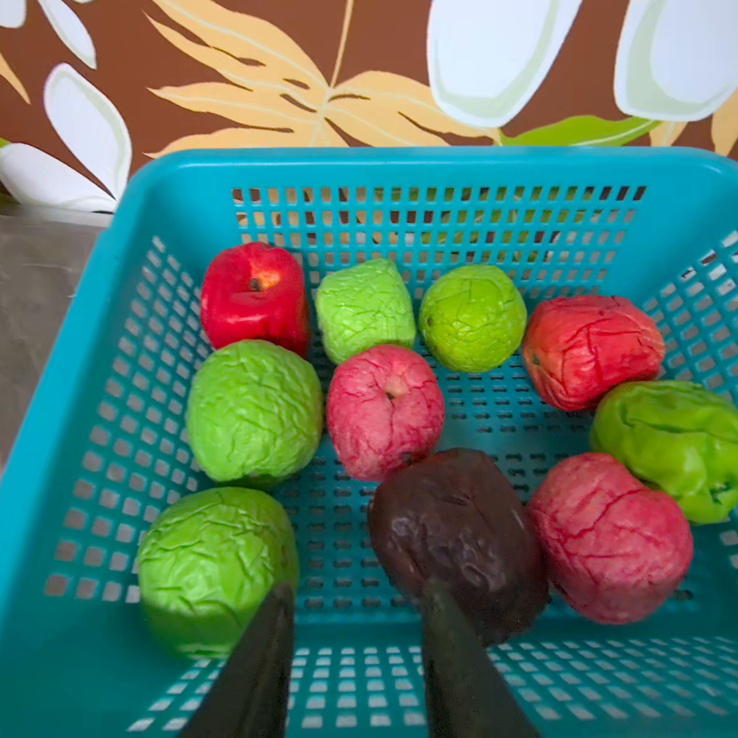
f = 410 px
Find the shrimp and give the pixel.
no shrimp visible
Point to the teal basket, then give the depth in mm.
(405,169), 239 mm
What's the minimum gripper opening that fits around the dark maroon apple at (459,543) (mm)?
67 mm
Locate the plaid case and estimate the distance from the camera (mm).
not in this picture
